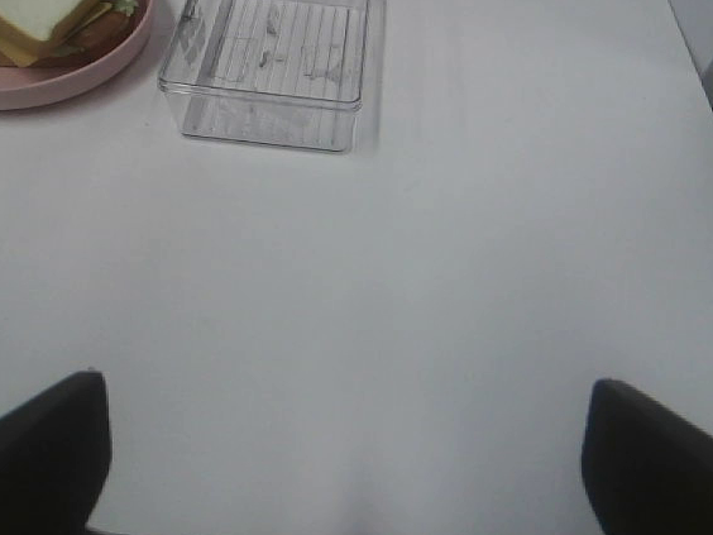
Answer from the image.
The point at 518,204 appears at a camera distance of 42.9 cm.
Between the point at 531,369 and the point at 41,493, the one lying at greater depth is the point at 531,369.
Comparing how far the point at 111,350 and the point at 119,44 are from the camera, the nearer is the point at 111,350.
